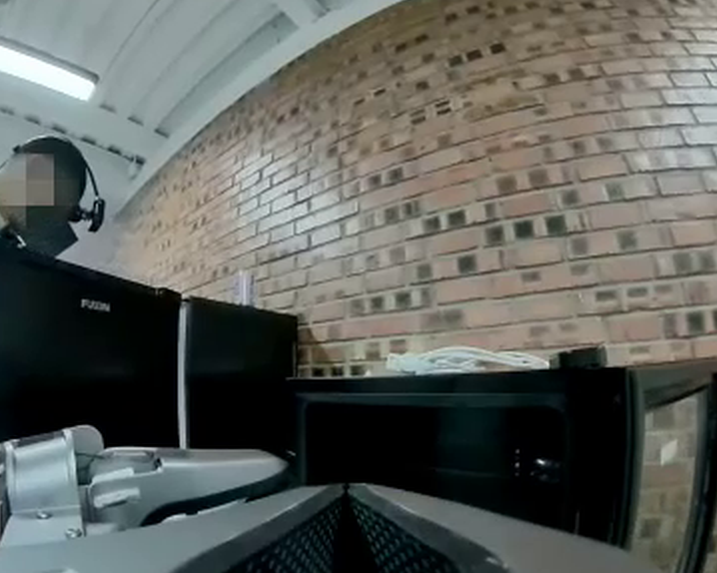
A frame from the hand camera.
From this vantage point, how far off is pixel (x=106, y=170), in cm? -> 223.0 cm from the camera.
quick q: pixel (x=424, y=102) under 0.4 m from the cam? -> no
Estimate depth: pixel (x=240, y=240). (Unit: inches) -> 46.5 in or so.
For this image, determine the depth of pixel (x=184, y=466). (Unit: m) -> Roughly 0.125 m from the viewpoint.
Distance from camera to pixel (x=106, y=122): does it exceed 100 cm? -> yes
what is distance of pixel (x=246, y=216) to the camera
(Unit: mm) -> About 1193 mm.
